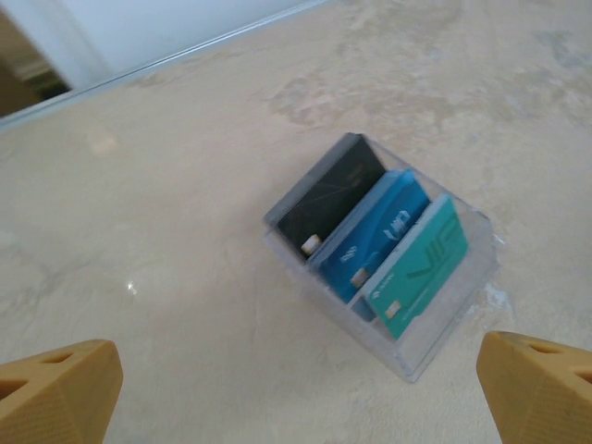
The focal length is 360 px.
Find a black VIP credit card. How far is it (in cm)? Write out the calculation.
Pixel: (336, 184)
Endpoints: (284, 239), (371, 149)
Size in the image = √((371 − 284)² + (239 − 149)²) = 125 px
Real size ≈ 8.5 cm
Distance = focal length × real size ÷ size in the image = 360 × 8.5 ÷ 125 = 24.5 cm
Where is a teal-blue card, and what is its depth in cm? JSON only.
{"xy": [424, 259], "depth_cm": 22.7}
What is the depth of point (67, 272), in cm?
32.4
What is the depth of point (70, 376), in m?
0.08
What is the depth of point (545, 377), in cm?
7.0
